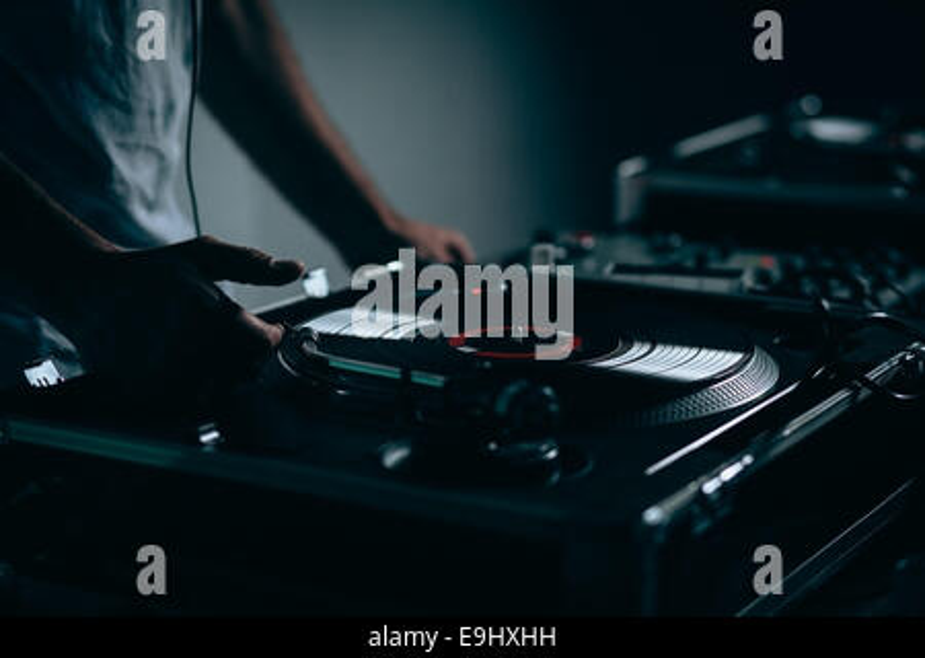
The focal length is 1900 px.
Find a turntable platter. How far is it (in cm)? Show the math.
Location: (584, 379)
Opposite edges: (284, 350), (778, 379)
Apparent size = √((778 − 284)² + (379 − 350)²) = 495 px
Actual size ≈ 32.5 cm
Depth = focal length × actual size / apparent size = 1900 × 32.5 / 495 = 124.7 cm
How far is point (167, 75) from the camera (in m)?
1.596
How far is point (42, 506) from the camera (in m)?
1.169
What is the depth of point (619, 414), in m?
1.155
